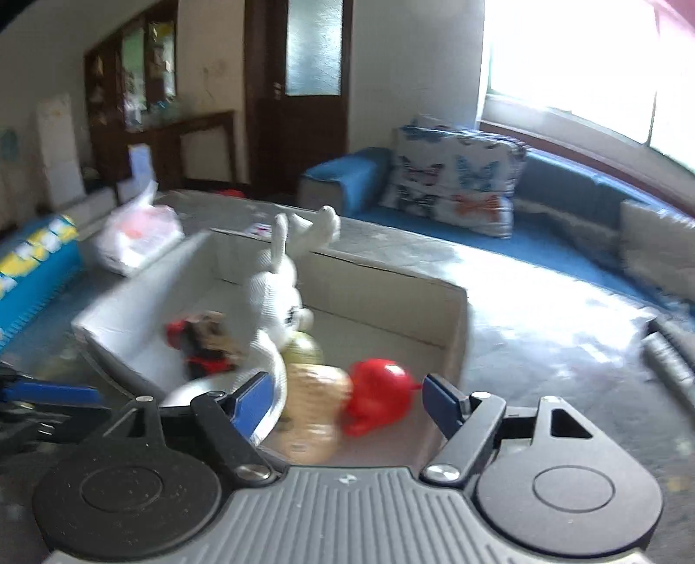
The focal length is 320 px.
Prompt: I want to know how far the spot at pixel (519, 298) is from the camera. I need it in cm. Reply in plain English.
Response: The spot at pixel (519, 298) appears at a camera distance of 37.4cm.

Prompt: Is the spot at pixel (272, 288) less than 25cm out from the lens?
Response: yes

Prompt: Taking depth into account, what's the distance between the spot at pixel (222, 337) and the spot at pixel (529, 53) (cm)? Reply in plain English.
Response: Straight-line distance, the spot at pixel (222, 337) to the spot at pixel (529, 53): 271.1cm.

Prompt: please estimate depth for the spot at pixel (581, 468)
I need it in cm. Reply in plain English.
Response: The camera is separated from the spot at pixel (581, 468) by 4.5cm.

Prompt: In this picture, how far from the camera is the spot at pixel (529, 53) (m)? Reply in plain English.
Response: Seen from the camera, the spot at pixel (529, 53) lies at a depth of 1.564m.

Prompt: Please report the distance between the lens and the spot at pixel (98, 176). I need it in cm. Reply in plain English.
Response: From where the picture was taken, the spot at pixel (98, 176) is about 299.9cm away.

